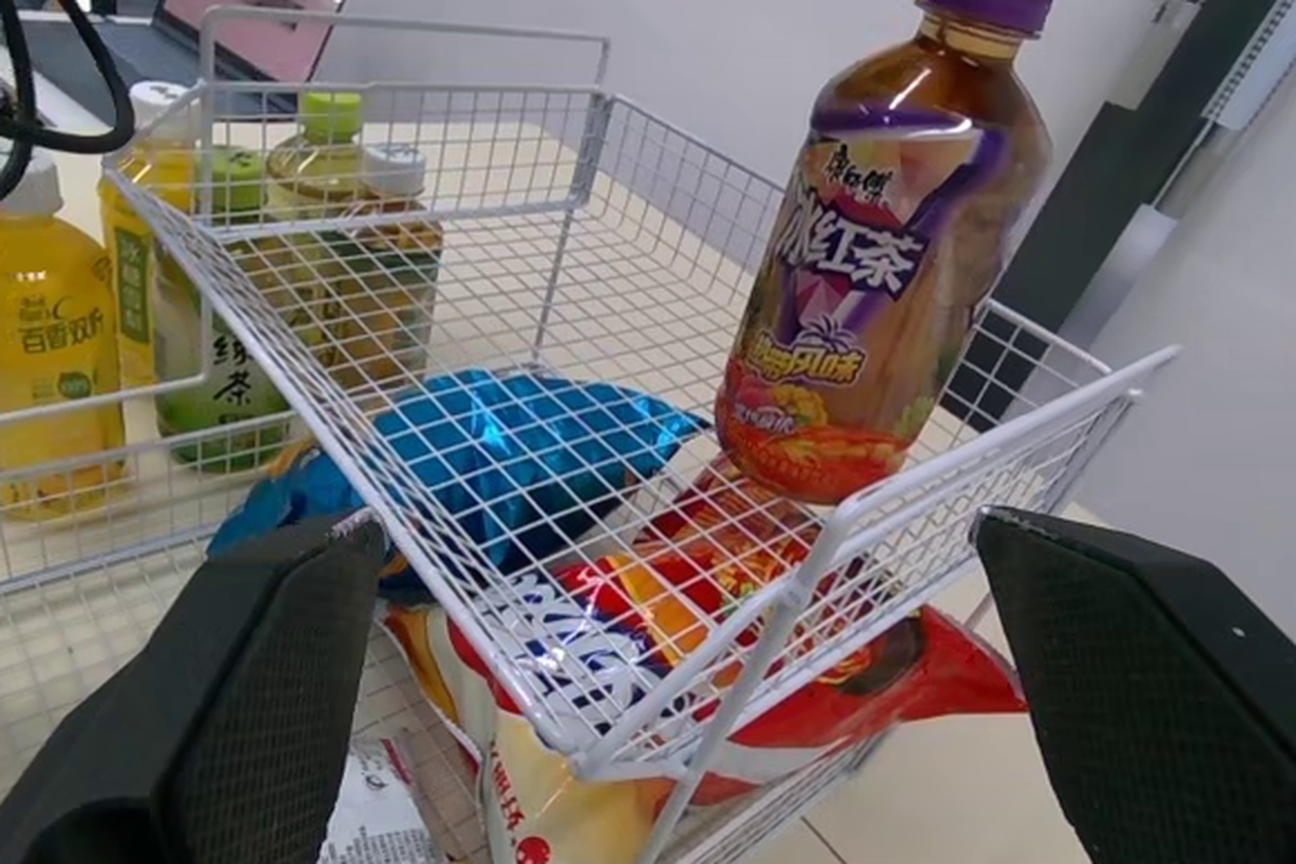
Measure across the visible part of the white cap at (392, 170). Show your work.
Real span ≈ 2.7 cm
Endpoints: (365, 170), (425, 170)
Span in the image = 425 - 365 = 60 px
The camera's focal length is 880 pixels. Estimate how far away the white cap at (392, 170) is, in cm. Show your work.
Distance = focal length · real span / span in the image = 880 · 2.7 / 60 = 39.6 cm
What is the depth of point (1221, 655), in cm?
6.6
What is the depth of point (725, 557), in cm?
29.1
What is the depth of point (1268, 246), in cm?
62.6
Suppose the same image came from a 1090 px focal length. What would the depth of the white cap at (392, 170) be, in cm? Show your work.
Distance = focal length · real span / span in the image = 1090 · 2.7 / 60 = 49.0 cm
